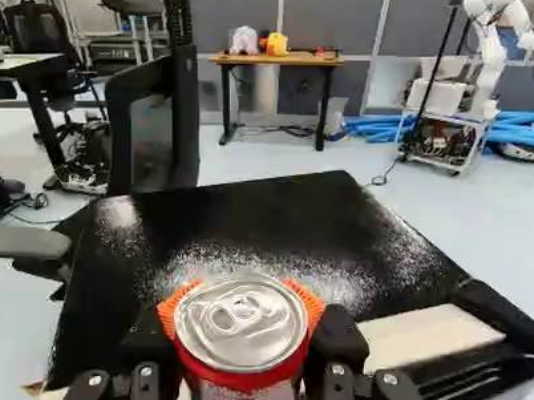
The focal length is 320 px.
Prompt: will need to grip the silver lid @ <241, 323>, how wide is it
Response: 2.2 in

